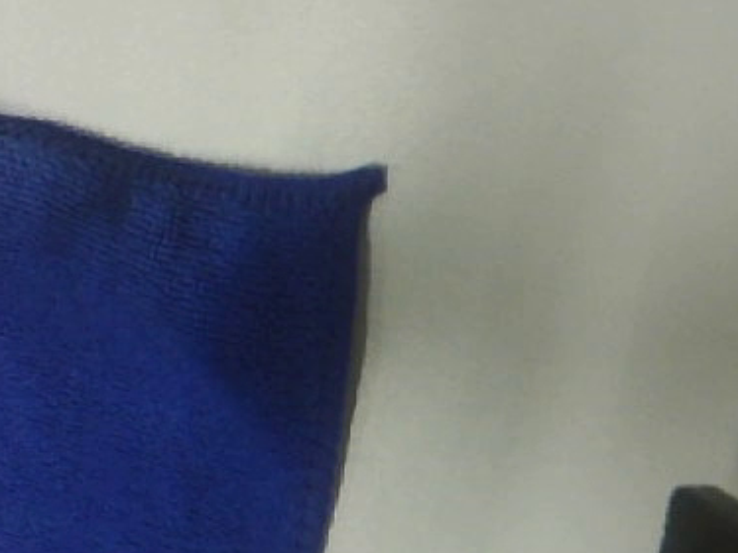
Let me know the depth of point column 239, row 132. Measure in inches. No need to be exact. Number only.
7
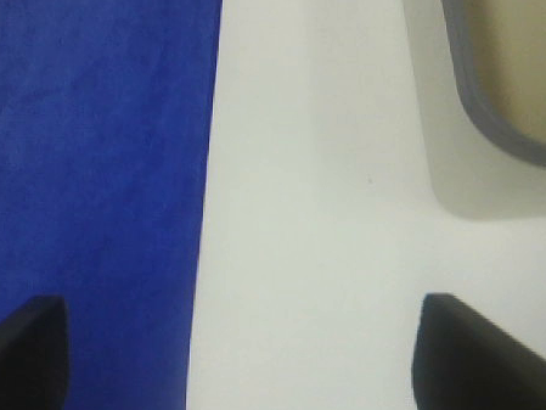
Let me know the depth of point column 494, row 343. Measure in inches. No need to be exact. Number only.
4
